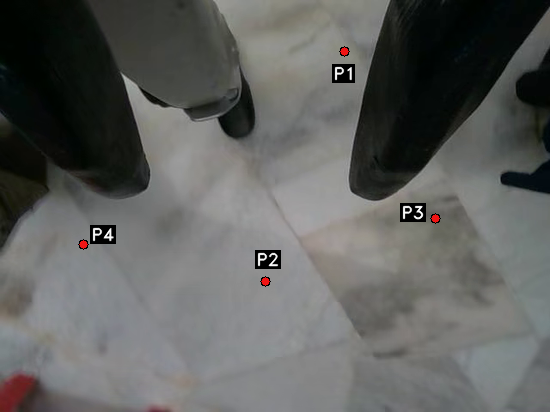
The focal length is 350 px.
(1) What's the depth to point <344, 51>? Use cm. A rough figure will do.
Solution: about 63 cm
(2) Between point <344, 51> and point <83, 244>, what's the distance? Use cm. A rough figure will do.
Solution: about 61 cm
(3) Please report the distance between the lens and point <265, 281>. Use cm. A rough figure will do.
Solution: about 68 cm
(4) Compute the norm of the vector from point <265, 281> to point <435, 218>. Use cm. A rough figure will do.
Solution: about 35 cm
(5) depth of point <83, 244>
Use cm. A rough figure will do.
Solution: about 67 cm
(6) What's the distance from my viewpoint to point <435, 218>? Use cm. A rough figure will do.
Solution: about 67 cm
